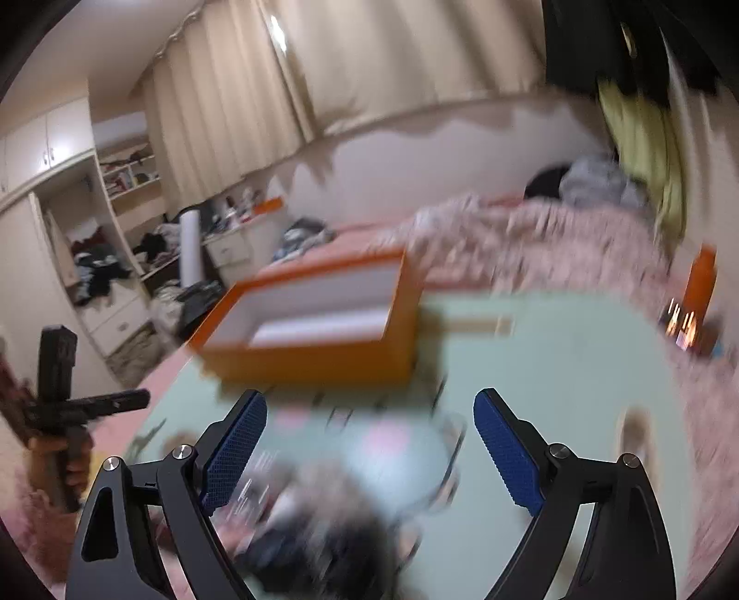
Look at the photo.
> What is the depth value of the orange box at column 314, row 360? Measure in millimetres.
235 millimetres
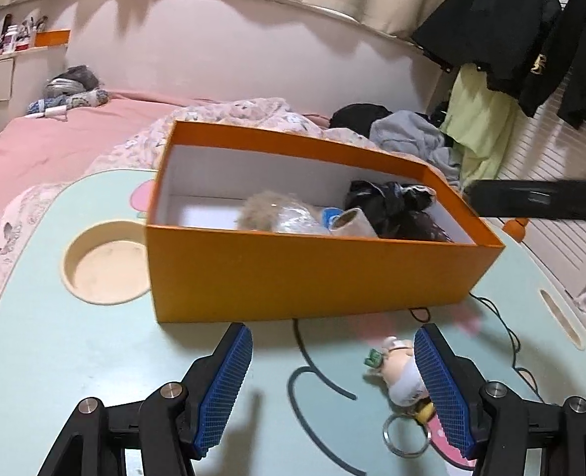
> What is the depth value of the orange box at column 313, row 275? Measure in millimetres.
153 millimetres
